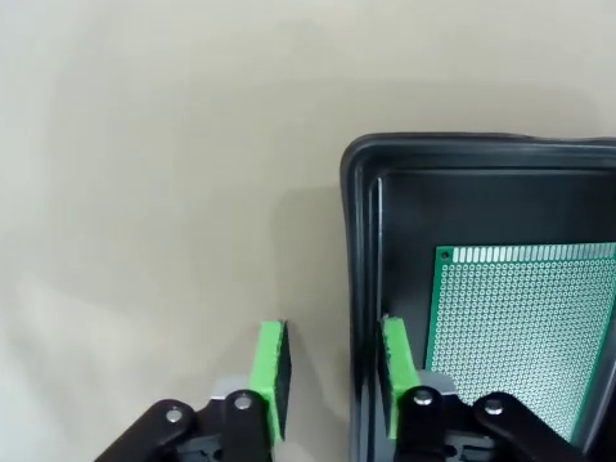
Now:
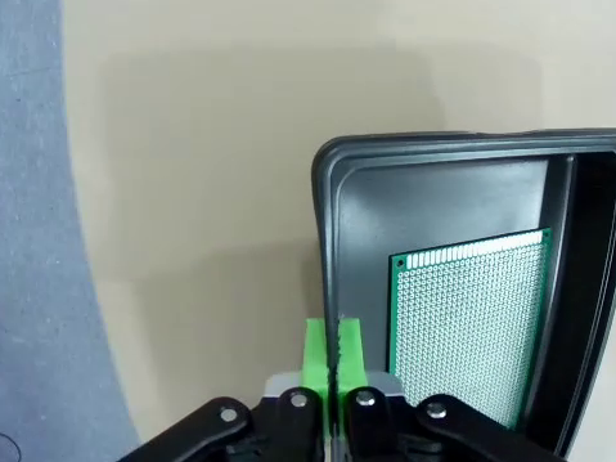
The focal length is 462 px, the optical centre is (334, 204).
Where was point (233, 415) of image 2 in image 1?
on the gripper
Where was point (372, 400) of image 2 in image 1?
on the gripper
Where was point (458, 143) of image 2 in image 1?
moved
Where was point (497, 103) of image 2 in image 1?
out of view
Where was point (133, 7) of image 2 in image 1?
out of view
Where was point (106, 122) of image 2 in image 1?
out of view
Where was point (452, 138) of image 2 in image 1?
moved
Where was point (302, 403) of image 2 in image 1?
on the gripper
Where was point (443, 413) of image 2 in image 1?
on the gripper
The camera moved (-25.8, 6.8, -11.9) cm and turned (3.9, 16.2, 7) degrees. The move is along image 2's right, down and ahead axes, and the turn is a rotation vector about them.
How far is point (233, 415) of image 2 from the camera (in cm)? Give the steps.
Same point in image 1: it moves with the camera, so can't triangulate
Estimated depth ≈ 10.0 cm
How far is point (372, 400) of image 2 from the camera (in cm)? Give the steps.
Same point in image 1: it moves with the camera, so can't triangulate
Estimated depth ≈ 10.5 cm
